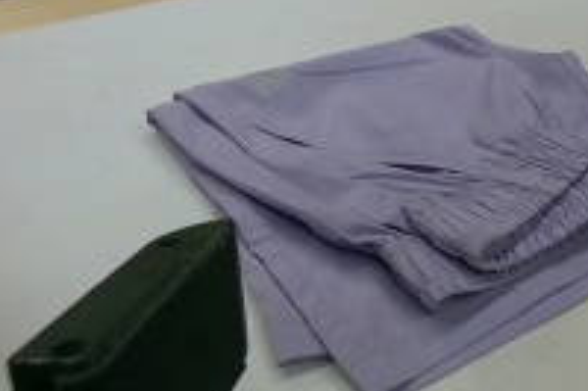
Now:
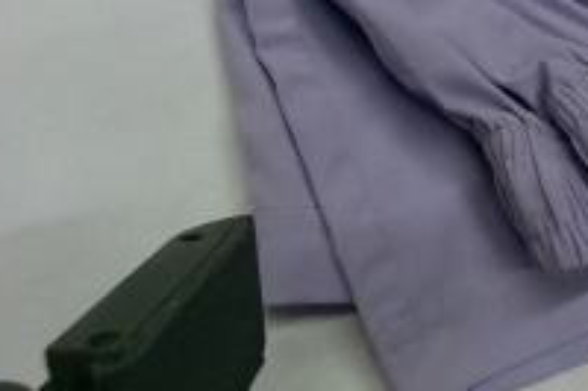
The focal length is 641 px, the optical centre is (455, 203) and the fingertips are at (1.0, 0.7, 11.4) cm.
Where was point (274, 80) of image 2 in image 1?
[262, 259]
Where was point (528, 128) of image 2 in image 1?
[402, 240]
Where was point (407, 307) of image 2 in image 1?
[356, 345]
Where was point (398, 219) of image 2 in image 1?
[343, 305]
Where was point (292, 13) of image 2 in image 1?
[265, 226]
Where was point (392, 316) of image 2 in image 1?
[349, 351]
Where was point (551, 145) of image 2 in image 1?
[420, 245]
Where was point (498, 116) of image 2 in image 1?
[382, 237]
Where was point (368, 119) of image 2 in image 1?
[318, 264]
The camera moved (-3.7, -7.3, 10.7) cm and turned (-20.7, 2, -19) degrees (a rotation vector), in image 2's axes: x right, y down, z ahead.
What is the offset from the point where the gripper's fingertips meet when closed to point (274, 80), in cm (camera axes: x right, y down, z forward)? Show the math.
In image 1: (262, 259)
Lens distortion: small
Corrected for the turn = (262, 259) rotated by (20.7, -2, 19) degrees = (258, -50)
Shift in y = -50 - 80 = -130 px
Pixels from centre = -50 - 203 = -253 px
Depth = (focal length * move down - pixels from centre * move ahead) / shift = (641 * (-7.3) - (-253) * 10.7) / (-130) = (-4679.3 - (-2707.1)) / (-130) = -1972.2 / (-130) = 15.2 cm
Right of the camera = (x - centre x) * depth / focal length = (274 - 455) * 15.2 / 641 = -4.3 cm
Down from the camera = (y - centre y) * depth / focal length = (80 - 203) * 15.2 / 641 = -2.9 cm
From the fingertips = (right, down, depth) - fingertips = (-4.3, -2.9, 15.2) - (1.0, 0.7, 11.4) = (-5.3, -3.6, 3.8) cm
Between the fingers? no
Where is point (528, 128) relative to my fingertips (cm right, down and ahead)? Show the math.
In image 1: (402, 240)
Lens distortion: small
Corrected for the turn = (402, 240) rotated by (20.7, -2, 19) degrees = (406, -19)
Shift in y = -19 - 128 = -147 px
Pixels from centre = -19 - 203 = -222 px
Depth = (focal length * move down - pixels from centre * move ahead) / shift = (641 * (-7.3) - (-222) * 10.7) / (-147) = (-4679.3 - (-2375.4)) / (-147) = -2303.9 / (-147) = 15.7 cm
Right of the camera = (x - centre x) * depth / focal length = (528 - 455) * 15.7 / 641 = 1.8 cm
Down from the camera = (y - centre y) * depth / focal length = (128 - 203) * 15.7 / 641 = -1.8 cm
From the fingertips = (right, down, depth) - fingertips = (1.8, -1.8, 15.7) - (1.0, 0.7, 11.4) = (0.8, -2.5, 4.3) cm
Between the fingers? no
